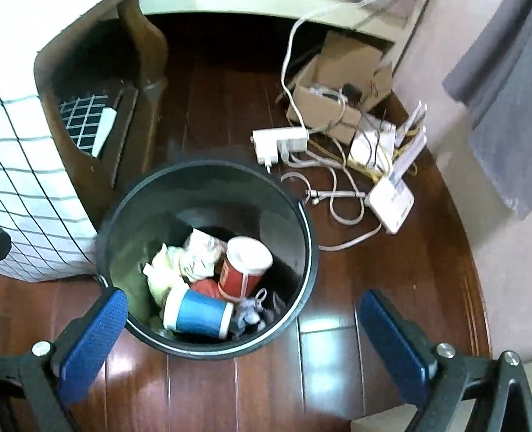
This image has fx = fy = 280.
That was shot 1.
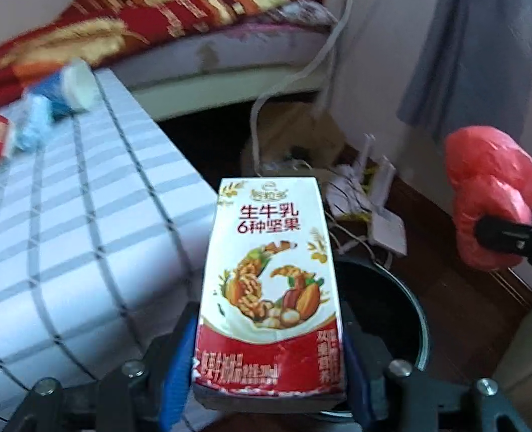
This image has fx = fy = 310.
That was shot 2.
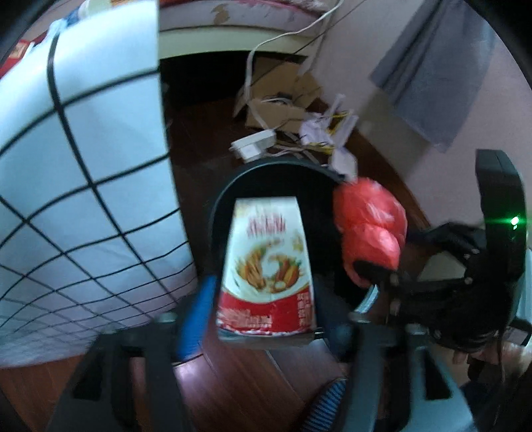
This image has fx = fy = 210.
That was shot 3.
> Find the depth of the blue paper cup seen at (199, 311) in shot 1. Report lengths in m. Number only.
0.339
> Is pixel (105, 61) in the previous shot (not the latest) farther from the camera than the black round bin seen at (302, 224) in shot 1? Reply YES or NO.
YES
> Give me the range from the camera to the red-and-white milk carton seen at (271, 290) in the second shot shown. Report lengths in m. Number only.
0.111
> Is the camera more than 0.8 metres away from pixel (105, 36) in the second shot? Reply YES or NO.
NO
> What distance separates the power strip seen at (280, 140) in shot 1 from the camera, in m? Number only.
0.640
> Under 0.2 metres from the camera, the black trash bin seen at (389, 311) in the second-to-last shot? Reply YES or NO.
NO
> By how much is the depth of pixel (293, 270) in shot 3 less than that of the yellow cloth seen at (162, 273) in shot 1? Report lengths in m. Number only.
0.291
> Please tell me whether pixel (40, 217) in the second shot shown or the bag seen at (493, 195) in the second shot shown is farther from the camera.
pixel (40, 217) in the second shot shown
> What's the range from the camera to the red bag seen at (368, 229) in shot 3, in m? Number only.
0.161
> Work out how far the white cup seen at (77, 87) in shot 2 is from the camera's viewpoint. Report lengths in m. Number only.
0.296
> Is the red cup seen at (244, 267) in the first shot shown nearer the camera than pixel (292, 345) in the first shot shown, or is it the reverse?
red cup seen at (244, 267) in the first shot shown
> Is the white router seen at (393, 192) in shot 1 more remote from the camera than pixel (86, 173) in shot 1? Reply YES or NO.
YES
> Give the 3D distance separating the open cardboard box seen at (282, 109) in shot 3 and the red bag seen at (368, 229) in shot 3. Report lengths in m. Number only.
0.598
